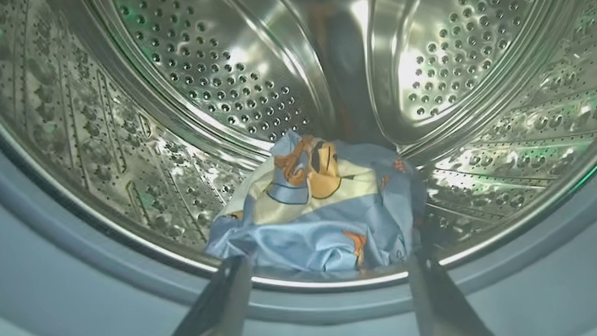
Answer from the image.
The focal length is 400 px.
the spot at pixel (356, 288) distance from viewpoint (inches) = 9
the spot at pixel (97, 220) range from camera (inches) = 8
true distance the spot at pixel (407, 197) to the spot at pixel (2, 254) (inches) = 10
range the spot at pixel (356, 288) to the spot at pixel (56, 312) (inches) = 6
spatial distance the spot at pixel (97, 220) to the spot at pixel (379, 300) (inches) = 6
